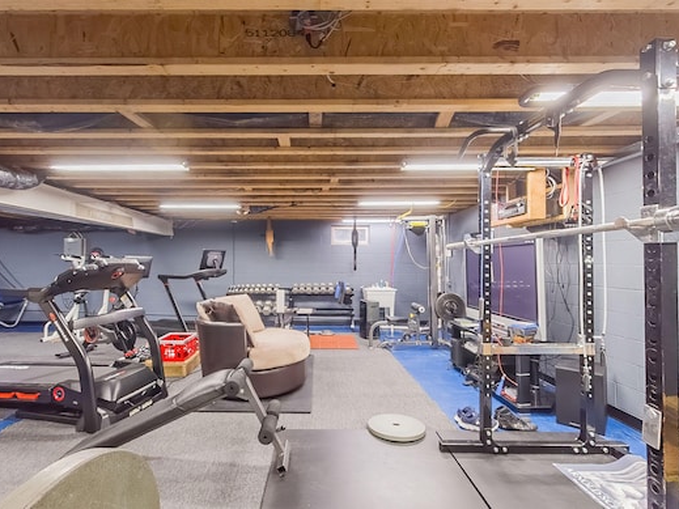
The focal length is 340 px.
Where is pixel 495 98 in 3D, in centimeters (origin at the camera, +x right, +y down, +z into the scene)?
(94, -95, 218)

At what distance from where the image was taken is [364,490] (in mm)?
1718

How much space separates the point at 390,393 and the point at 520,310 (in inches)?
66.9

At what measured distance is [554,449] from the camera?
2.22 m

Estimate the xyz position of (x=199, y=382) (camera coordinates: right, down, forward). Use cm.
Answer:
(-80, 73, 187)

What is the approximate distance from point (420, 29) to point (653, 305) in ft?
5.01

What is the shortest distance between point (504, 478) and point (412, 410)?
133 cm

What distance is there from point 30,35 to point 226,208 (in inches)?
175

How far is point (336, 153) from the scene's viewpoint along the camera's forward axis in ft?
10.2

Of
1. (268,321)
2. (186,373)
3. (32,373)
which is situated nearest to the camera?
(32,373)

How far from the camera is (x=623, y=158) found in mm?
3280

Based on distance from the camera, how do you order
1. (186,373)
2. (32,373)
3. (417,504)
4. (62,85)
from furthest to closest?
(186,373)
(32,373)
(62,85)
(417,504)

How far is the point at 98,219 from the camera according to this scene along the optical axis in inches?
197

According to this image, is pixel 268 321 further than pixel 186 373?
Yes

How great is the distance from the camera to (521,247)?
3.94 m

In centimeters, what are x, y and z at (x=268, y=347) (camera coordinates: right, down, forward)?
(-73, 93, 337)

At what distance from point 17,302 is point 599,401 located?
31.1 ft

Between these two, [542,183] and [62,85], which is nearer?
[62,85]

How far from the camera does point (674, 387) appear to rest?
1.08m

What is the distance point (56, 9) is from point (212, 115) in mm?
1090

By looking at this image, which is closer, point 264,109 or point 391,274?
point 264,109

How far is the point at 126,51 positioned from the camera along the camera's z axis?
1625 mm

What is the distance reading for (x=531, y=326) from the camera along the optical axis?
348 centimetres
